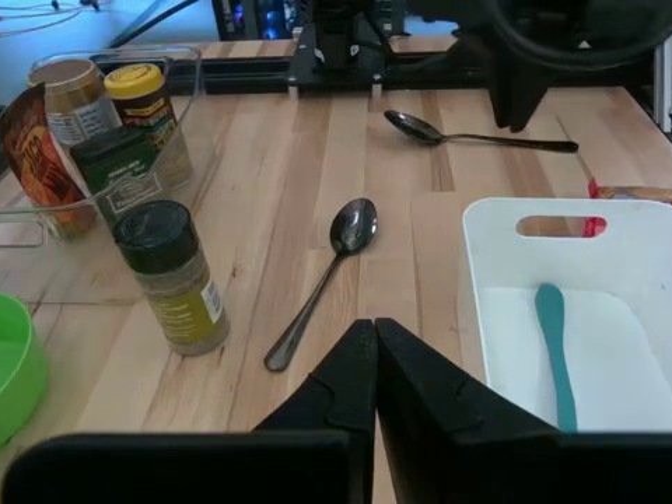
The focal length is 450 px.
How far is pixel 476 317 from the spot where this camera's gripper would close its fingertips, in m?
0.14

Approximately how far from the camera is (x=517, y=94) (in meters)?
0.32

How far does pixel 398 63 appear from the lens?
60.6 cm

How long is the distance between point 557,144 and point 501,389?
31.4cm

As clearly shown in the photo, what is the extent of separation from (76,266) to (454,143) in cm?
38.5

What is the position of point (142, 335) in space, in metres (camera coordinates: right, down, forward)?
(-0.143, 0.062, 0.334)

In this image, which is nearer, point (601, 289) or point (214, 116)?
point (601, 289)

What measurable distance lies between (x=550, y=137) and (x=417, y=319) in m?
0.30

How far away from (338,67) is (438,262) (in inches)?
13.16

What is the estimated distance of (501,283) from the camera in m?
0.34

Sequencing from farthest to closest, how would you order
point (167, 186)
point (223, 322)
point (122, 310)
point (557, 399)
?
point (167, 186)
point (122, 310)
point (223, 322)
point (557, 399)

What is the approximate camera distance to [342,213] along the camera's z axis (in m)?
0.39

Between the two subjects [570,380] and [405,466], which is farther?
[570,380]

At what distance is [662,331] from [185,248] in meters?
0.31

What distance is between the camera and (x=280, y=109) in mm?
574

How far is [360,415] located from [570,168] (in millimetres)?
468

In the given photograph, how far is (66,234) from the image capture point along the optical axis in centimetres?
32.4

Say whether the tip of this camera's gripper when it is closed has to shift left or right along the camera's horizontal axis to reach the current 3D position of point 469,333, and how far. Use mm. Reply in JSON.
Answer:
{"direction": "right", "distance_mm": 68}

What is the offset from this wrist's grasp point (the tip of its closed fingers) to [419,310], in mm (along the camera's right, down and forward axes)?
(51, 23, 228)

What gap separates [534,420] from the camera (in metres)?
0.06

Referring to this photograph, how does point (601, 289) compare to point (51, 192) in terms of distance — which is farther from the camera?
point (51, 192)

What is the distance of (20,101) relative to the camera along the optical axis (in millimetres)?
347

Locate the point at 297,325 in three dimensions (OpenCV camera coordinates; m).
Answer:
(-0.028, 0.054, 0.331)

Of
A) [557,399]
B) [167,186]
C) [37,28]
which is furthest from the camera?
[37,28]

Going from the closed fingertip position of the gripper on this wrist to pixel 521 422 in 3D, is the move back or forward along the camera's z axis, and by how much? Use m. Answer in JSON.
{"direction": "back", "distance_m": 0.050}

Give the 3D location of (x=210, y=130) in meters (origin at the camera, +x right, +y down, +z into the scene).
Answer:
(-0.150, -0.145, 0.544)

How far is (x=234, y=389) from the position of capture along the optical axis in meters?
0.30
